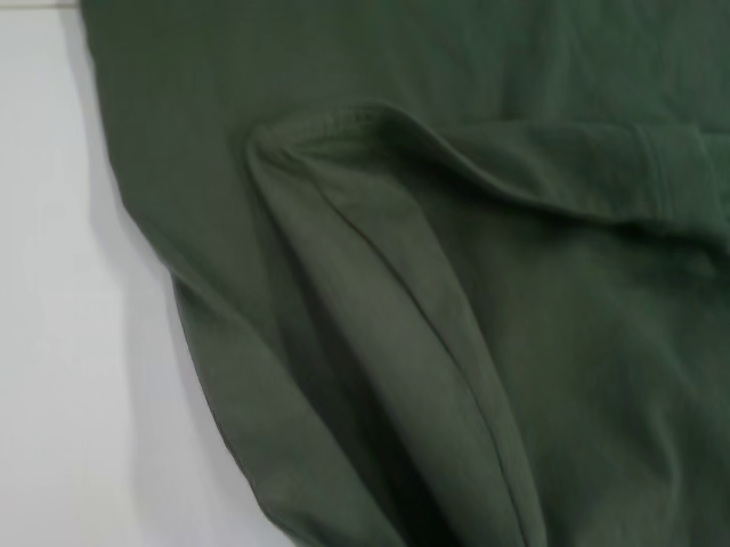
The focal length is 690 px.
> Which lies at the greater depth: point (721,259) or the folded sleeve hem at (376,286)?
Point (721,259)
